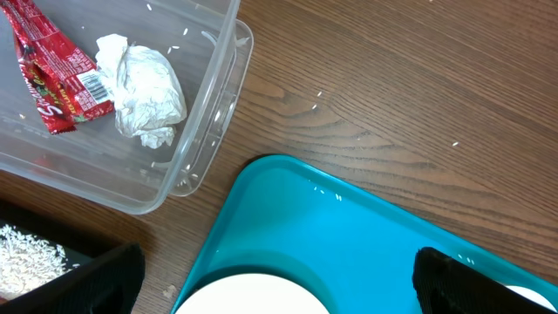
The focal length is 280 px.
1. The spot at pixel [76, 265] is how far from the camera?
11.5 inches
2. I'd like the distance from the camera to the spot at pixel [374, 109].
12.2 inches
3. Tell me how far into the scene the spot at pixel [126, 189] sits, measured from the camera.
11.5 inches
